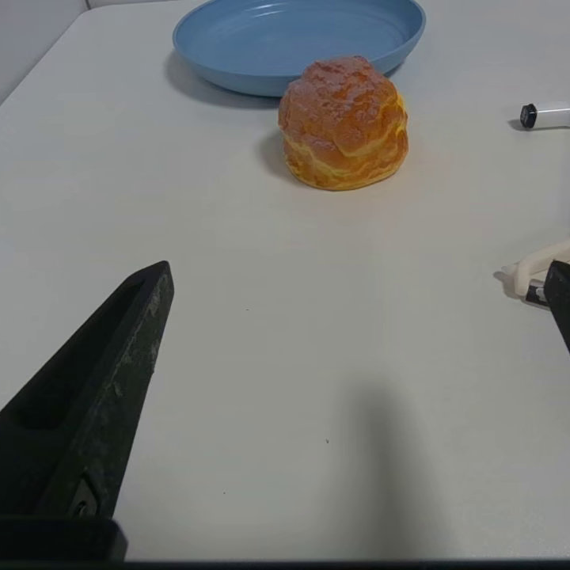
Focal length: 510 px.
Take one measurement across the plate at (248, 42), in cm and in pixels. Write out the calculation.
True span: about 18.0 cm
Opposite edges: (175, 48), (412, 48)
Span in the image = 412 - 175 = 237 px
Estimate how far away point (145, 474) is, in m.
0.18
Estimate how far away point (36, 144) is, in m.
0.35
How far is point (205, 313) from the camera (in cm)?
23.3
